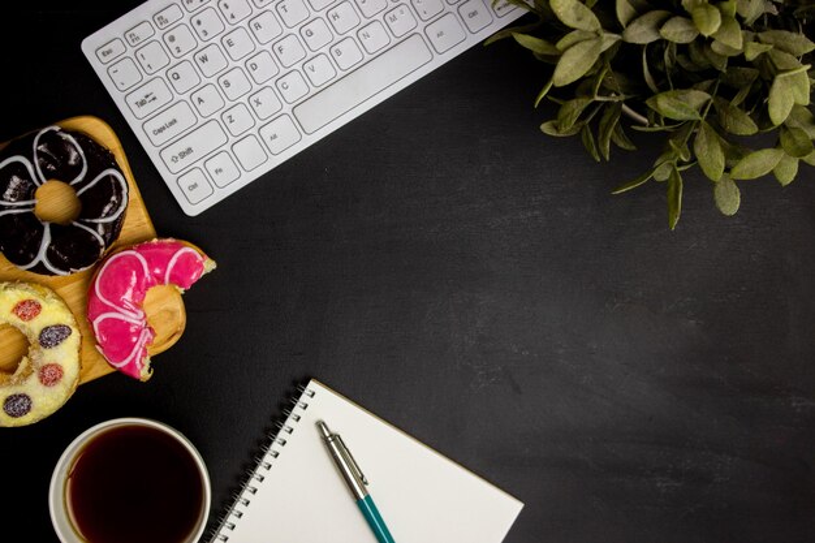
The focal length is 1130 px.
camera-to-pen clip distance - 65.2 cm
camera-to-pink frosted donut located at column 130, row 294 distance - 61.9 cm
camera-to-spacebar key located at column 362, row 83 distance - 64.1 cm
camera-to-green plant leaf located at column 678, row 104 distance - 53.8 cm
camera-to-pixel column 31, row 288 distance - 62.3 cm
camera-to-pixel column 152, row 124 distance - 63.4 cm
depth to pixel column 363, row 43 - 64.1 cm
